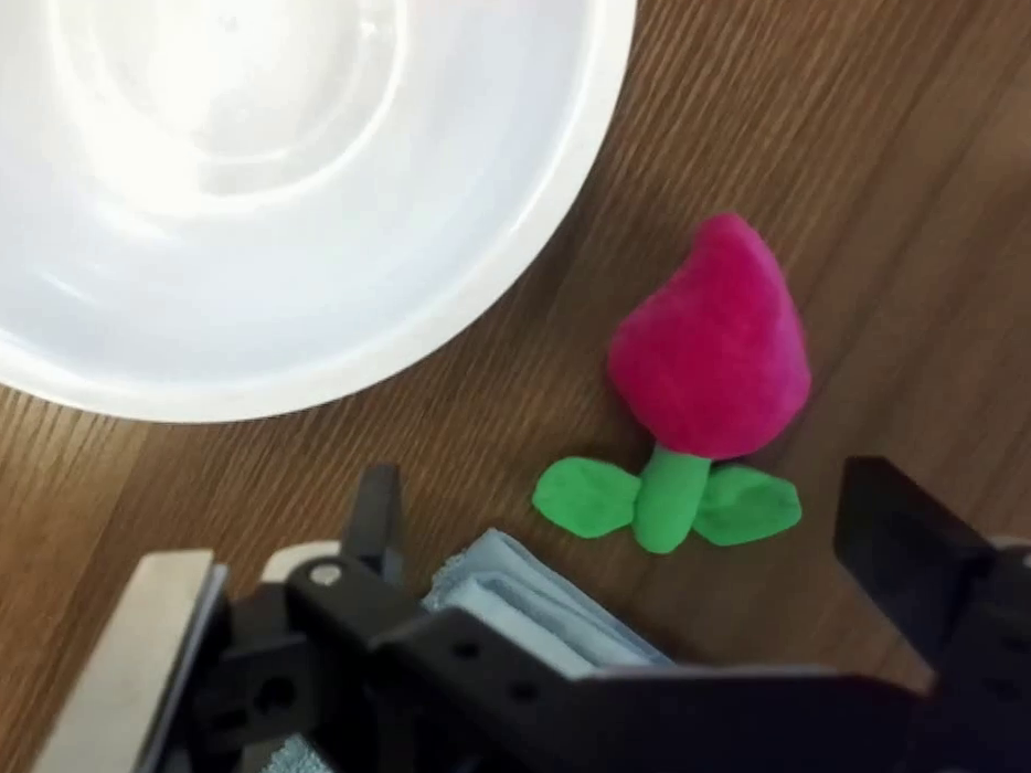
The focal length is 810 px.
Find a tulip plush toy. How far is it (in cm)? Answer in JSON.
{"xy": [707, 361], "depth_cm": 24.2}
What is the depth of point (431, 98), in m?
0.239
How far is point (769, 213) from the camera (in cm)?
27.1
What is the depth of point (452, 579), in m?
0.257
